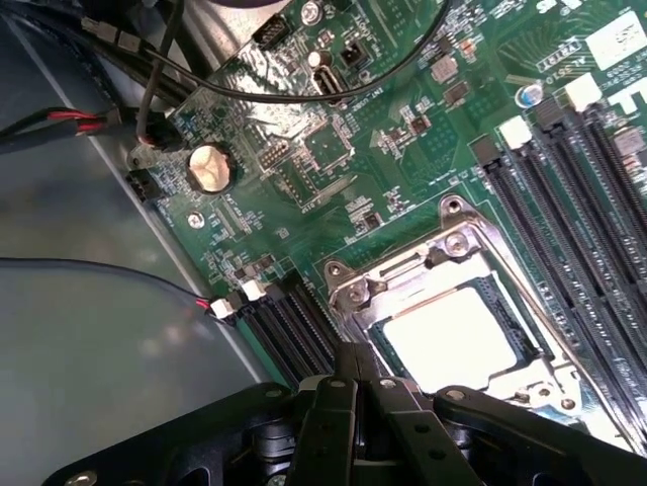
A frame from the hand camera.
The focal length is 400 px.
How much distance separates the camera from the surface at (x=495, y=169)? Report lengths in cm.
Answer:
13.2 centimetres or so.
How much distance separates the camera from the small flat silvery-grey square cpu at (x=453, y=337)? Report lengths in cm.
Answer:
16.1 centimetres or so.
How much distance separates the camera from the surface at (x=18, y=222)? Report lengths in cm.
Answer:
13.9 centimetres or so.
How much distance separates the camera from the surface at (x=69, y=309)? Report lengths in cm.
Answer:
14.1 centimetres or so.
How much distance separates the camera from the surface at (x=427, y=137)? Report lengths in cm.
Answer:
14.7 centimetres or so.
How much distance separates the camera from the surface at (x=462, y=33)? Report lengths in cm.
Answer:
13.4 centimetres or so.
